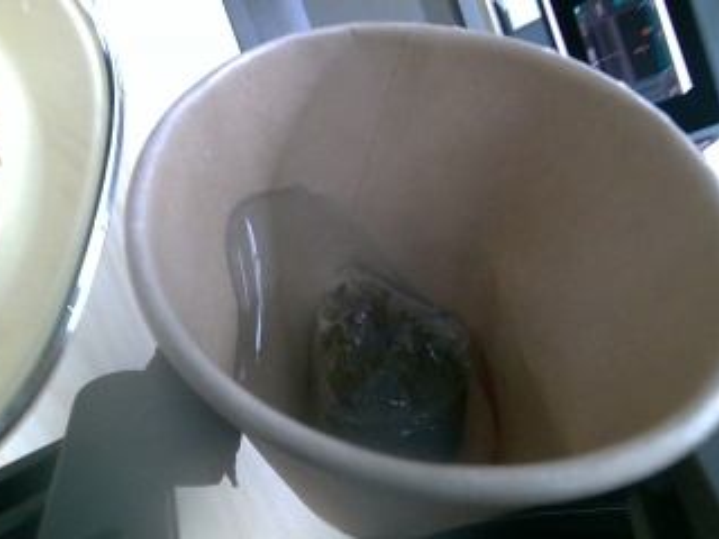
Depth to the spot at pixel (70, 32), please.
Answer:
about 125 millimetres
How far away from the viewer does the spot at pixel (151, 55) sit?
Answer:
about 316 millimetres
Work out which of the spot at pixel (189, 72) and the spot at pixel (28, 48) is closer to the camera.
Answer:
the spot at pixel (28, 48)
